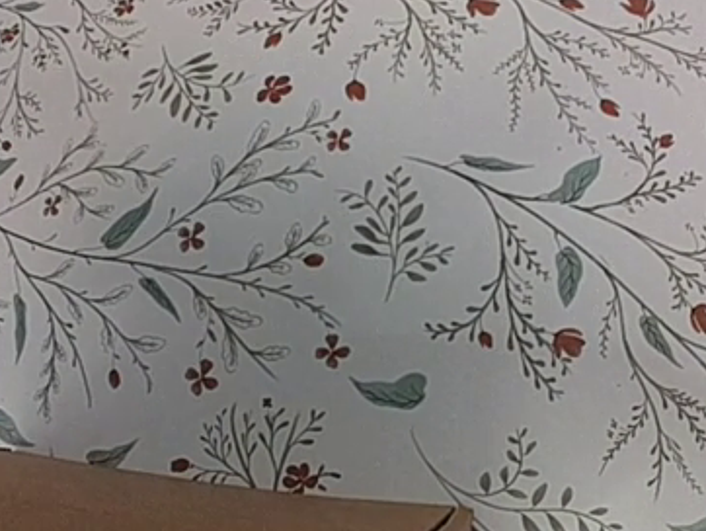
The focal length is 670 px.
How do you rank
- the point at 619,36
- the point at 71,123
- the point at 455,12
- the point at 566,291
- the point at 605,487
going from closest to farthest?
the point at 605,487
the point at 566,291
the point at 619,36
the point at 455,12
the point at 71,123

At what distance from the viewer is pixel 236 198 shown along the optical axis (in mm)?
286

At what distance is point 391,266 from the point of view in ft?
0.847

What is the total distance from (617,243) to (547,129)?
0.187ft

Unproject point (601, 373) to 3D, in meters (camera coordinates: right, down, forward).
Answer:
(0.089, 0.038, 0.225)

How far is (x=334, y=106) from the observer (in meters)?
0.292

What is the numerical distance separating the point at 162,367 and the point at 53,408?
5.9cm

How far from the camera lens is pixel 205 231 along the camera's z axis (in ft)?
0.929

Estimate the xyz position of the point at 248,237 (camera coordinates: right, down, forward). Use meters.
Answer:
(-0.044, -0.012, 0.277)

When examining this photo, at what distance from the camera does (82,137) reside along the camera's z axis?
32.2 cm

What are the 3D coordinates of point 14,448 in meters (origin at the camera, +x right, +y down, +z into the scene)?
(-0.154, 0.079, 0.267)

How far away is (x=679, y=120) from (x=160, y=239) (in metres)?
0.230

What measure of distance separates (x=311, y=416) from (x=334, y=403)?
0.40 inches

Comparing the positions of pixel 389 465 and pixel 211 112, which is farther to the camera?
pixel 211 112

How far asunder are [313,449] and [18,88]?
27.6 cm

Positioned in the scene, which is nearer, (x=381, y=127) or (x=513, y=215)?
(x=513, y=215)

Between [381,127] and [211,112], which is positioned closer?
[381,127]

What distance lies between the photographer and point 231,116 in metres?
0.303

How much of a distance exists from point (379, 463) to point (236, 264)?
3.97 inches

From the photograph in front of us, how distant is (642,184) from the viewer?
0.811ft

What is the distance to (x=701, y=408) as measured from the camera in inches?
8.34

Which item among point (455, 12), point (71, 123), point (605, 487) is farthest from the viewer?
point (71, 123)

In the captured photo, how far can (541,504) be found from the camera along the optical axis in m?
0.213
